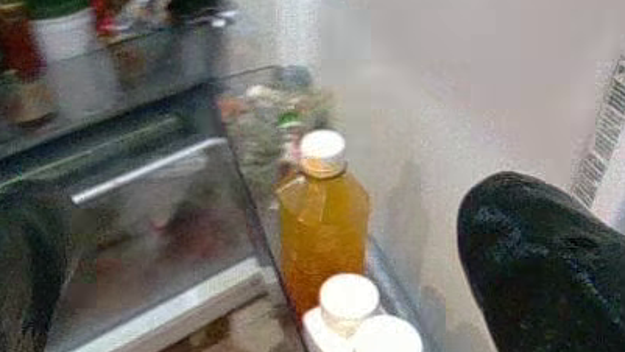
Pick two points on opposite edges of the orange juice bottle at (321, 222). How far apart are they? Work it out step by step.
True span: about 6.4 cm
Edge pixels: (279, 224), (368, 220)
Span in the image = sqrt((368 - 279)^2 + (224 - 220)^2) = 89 px
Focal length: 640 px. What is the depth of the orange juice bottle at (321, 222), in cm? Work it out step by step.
Distance = focal length * true span / span in the image = 640 * 6.4 / 89 = 46.0 cm
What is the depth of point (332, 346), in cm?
42.1
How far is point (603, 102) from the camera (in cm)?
37.8
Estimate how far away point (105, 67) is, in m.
0.793
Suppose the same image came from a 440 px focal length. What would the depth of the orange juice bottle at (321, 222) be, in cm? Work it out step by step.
Distance = focal length * true span / span in the image = 440 * 6.4 / 89 = 31.6 cm
